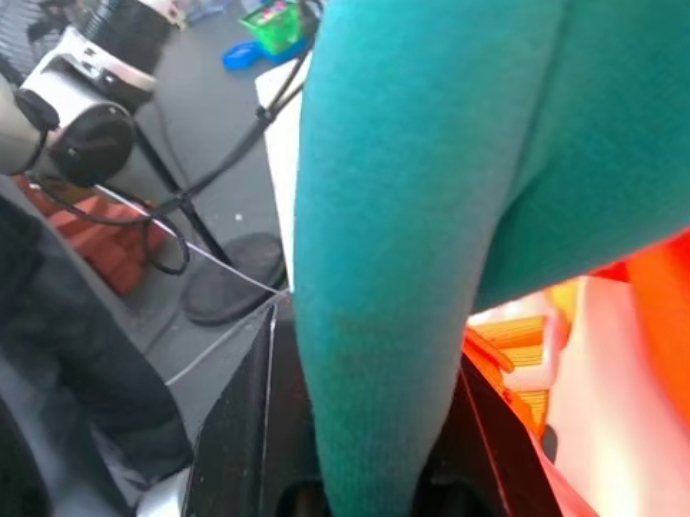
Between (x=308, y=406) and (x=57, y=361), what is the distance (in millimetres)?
762

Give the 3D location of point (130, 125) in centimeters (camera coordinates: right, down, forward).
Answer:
(-14.2, -8.8, 36.8)

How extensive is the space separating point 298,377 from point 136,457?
35.31 inches

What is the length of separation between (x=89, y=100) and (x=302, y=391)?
341mm

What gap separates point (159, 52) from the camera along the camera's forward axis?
36.4cm

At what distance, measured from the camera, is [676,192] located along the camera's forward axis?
0.216 ft

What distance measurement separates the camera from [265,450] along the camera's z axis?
6.0 centimetres

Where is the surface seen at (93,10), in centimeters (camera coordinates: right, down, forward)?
(-15.6, -15.4, 34.5)

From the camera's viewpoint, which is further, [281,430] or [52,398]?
[52,398]

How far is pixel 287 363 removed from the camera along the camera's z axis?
0.071 m

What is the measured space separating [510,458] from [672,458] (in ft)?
0.787

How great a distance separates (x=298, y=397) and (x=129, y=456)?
2.941ft

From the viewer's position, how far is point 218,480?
58mm

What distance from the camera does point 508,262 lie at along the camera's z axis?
66 millimetres

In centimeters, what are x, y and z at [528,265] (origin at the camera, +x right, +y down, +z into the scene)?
(2.1, 0.1, 6.6)

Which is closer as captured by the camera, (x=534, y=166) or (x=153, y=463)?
(x=534, y=166)

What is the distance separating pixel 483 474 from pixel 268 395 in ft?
0.084

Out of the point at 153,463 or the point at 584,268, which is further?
the point at 153,463

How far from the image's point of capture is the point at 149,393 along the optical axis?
848mm

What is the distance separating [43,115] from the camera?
0.334 m

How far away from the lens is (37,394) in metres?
0.675
